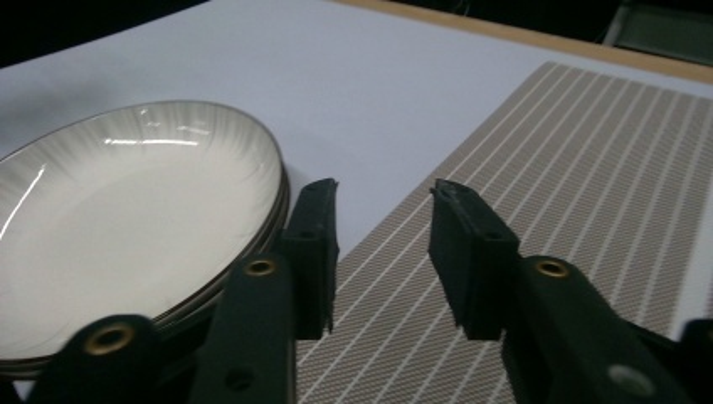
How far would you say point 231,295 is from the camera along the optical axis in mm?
64

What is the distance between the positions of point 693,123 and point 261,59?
40.4cm

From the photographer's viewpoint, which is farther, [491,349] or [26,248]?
[26,248]

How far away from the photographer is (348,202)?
0.246 meters

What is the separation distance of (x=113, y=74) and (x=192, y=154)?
0.737 ft

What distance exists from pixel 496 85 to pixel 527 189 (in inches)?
5.71

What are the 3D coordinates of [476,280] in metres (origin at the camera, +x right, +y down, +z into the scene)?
(0.025, 0.016, 0.076)

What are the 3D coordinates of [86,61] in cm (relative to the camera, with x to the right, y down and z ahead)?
(-31.3, -16.3, 42.2)

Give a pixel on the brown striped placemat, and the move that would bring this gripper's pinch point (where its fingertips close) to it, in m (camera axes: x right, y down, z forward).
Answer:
(574, 192), offset (0.135, -0.012, 0.127)

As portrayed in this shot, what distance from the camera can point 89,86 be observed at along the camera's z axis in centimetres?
37.8

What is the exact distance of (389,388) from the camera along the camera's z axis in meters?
0.162

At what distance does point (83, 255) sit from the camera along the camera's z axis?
216mm

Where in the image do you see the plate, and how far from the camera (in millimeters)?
(126,228), 229 millimeters

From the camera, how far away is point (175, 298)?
0.194m

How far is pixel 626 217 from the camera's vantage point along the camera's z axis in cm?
22.1

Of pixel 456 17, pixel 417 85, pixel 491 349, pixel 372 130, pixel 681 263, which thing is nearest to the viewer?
pixel 491 349

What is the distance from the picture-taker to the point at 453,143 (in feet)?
0.935

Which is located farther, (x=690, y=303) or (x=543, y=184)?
(x=543, y=184)

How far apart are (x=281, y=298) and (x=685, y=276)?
0.227 metres
